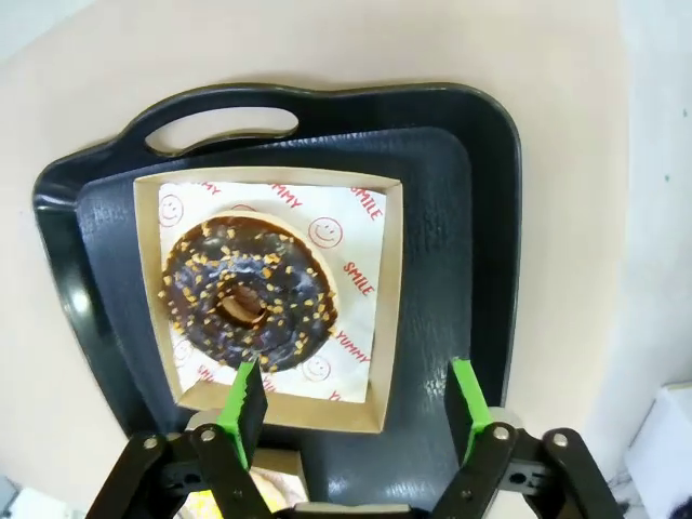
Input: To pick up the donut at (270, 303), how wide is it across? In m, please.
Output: Around 0.093 m.
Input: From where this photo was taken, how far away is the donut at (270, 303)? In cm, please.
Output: Around 19.6 cm.
